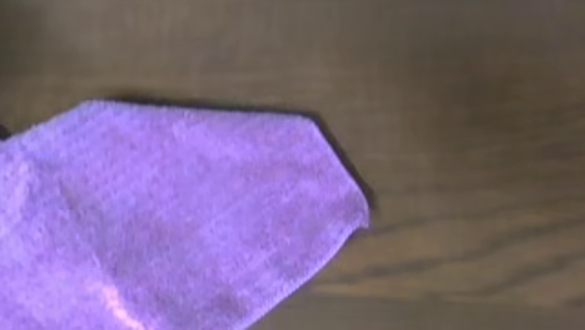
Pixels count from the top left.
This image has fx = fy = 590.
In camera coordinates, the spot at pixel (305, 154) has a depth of 35.5 cm.
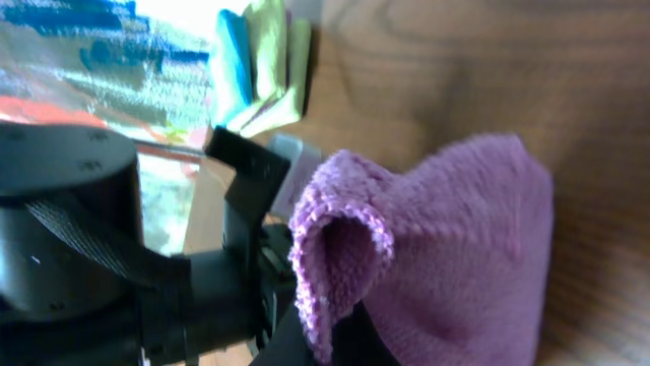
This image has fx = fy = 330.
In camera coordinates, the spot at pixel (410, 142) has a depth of 24.2 cm.
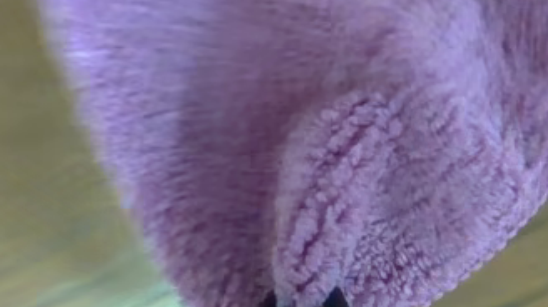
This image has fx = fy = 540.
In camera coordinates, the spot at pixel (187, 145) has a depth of 11.9 cm.
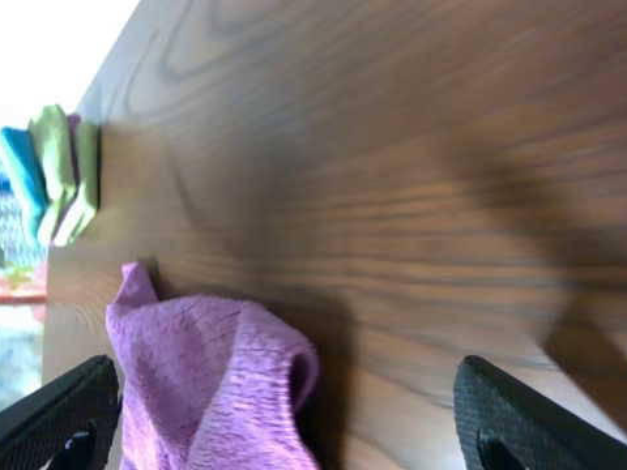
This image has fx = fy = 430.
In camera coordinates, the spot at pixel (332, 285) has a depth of 16.7 cm.
